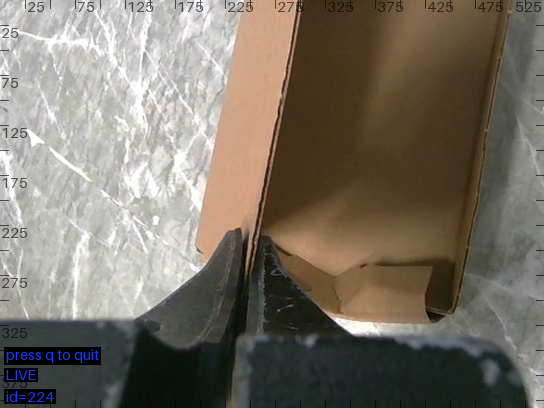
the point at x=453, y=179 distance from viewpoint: 22.4 cm
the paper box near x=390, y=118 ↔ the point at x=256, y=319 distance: 18.4 cm
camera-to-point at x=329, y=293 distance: 24.0 cm
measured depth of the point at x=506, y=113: 22.1 cm
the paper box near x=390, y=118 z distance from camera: 24.1 cm
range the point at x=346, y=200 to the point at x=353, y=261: 3.3 cm
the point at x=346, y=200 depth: 24.7 cm
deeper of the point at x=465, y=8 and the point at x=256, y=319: the point at x=465, y=8
